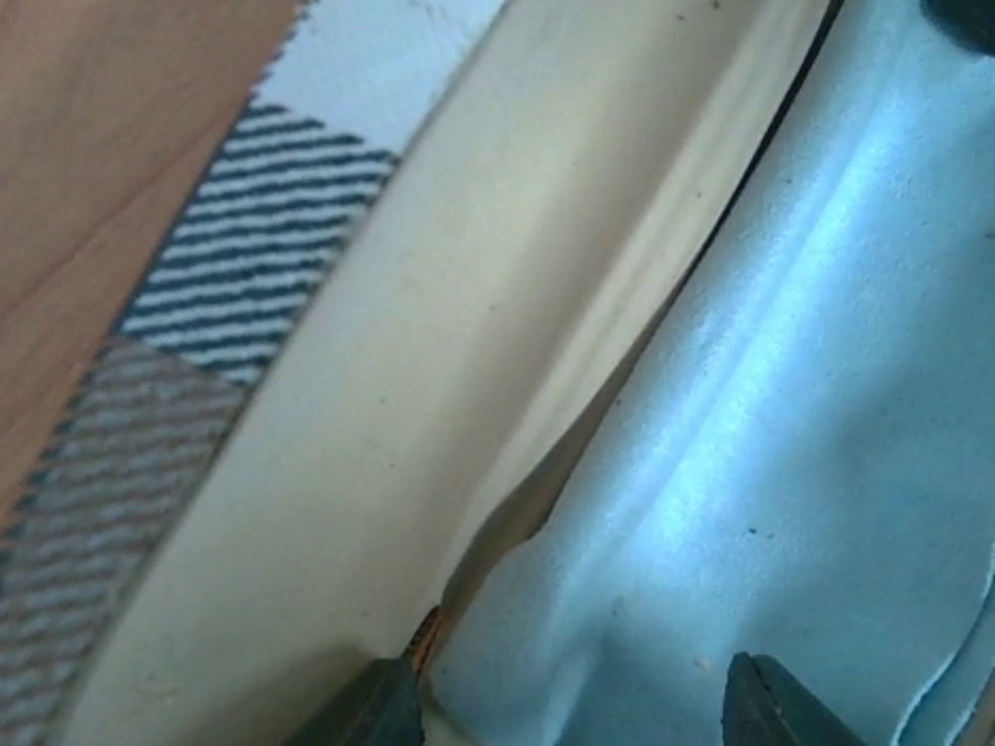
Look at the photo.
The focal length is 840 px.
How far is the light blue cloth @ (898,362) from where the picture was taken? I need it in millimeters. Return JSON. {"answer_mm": 115}
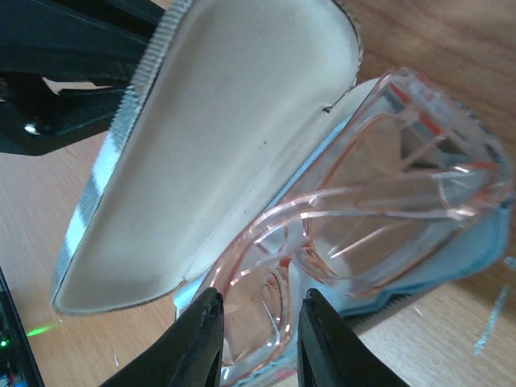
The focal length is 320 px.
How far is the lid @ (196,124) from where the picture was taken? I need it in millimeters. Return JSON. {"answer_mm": 82}
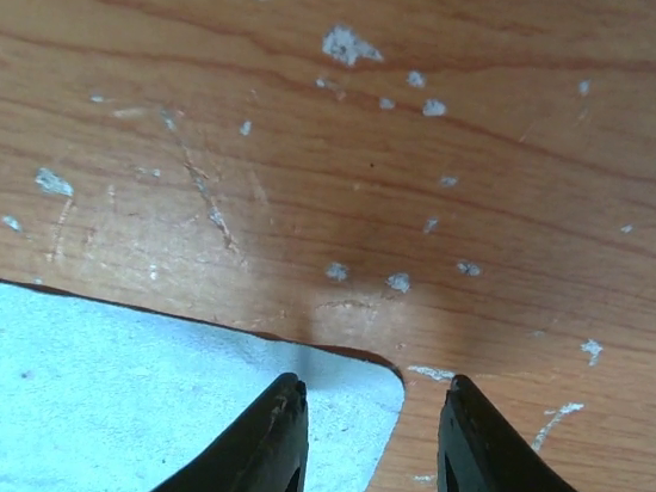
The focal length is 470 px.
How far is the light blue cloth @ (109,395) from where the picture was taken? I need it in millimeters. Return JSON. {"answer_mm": 103}
